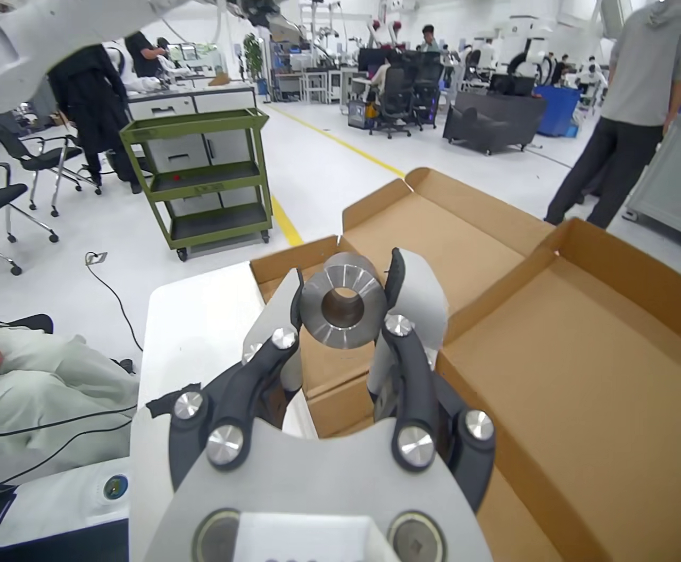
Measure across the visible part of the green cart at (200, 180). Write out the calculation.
Real span: about 74.1 cm
Opposite edges: (193, 114), (208, 242)
Span in pixels = sqrt((208 - 193)^2 + (242 - 114)^2) = 129 px
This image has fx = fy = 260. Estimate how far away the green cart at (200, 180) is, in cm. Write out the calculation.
Depth = focal length * real span / span in pixels = 260 * 74.1 / 129 = 149.3 cm
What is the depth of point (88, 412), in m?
0.573
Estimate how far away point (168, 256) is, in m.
1.652
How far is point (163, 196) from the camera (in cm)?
136.7
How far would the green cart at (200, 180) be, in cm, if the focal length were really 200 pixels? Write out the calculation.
Depth = focal length * real span / span in pixels = 200 * 74.1 / 129 = 114.9 cm
